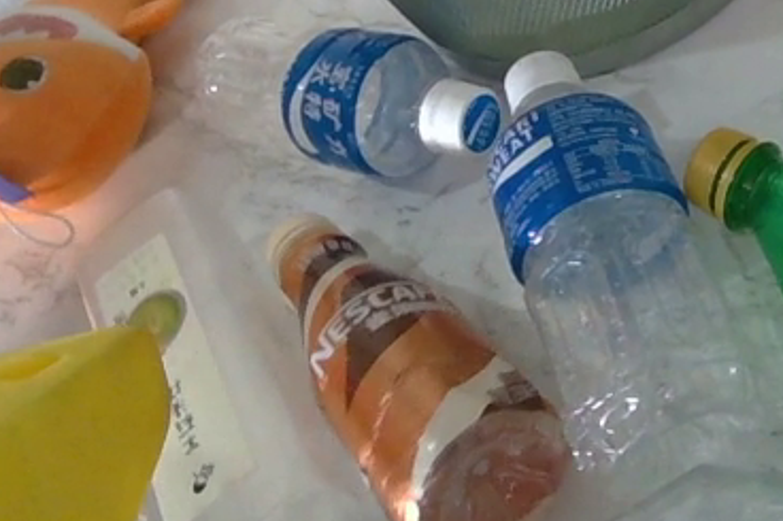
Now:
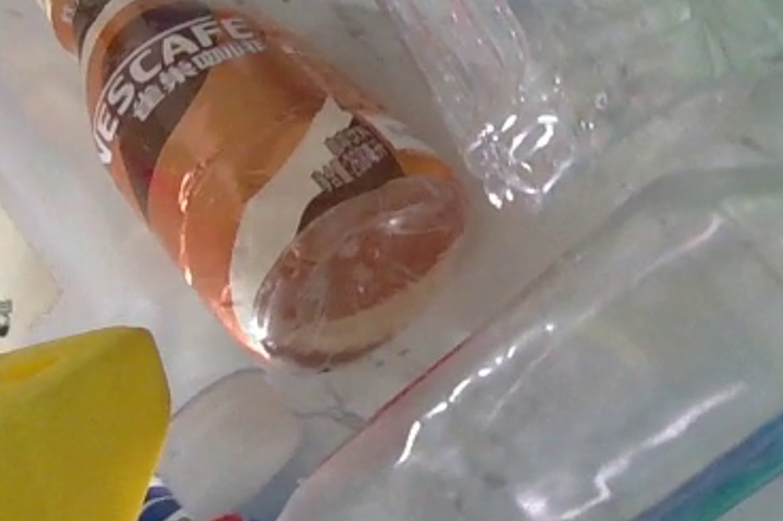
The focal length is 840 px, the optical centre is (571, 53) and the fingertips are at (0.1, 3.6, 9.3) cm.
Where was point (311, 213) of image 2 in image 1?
[486, 412]
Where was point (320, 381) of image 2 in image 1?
out of view
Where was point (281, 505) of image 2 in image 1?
out of view
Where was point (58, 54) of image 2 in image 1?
[279, 298]
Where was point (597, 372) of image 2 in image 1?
out of view
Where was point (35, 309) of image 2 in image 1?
[231, 475]
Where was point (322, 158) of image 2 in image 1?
[494, 384]
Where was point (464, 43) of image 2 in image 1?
[584, 340]
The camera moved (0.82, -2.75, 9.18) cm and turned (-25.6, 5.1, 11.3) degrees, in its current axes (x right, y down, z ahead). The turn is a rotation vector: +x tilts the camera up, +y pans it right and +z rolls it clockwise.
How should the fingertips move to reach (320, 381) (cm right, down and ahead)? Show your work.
In image 1: out of view, so can't triangulate
Estimated depth ≈ 22.9 cm
Right of the camera = (x - centre x) * depth / focal length = (320 - 571) * 22.9 / 840 = -6.8 cm
Down from the camera = (y - centre y) * depth / focal length = (381 - 53) * 22.9 / 840 = 8.9 cm
From the fingertips = (right, down, depth) - fingertips = (-6.8, 8.9, 22.9) - (0.1, 3.6, 9.3) = (-6.9, 5.3, 13.6) cm
If I closed now, would that point be between the fingertips? no
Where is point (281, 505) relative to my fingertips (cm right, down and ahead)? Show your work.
In image 1: out of view, so can't triangulate
Estimated depth ≈ 21.4 cm
Right of the camera = (x - centre x) * depth / focal length = (281 - 571) * 21.4 / 840 = -7.4 cm
Down from the camera = (y - centre y) * depth / focal length = (505 - 53) * 21.4 / 840 = 11.5 cm
From the fingertips = (right, down, depth) - fingertips = (-7.4, 11.5, 21.4) - (0.1, 3.6, 9.3) = (-7.5, 7.9, 12.1) cm
If I closed now, would that point be between the fingertips? no
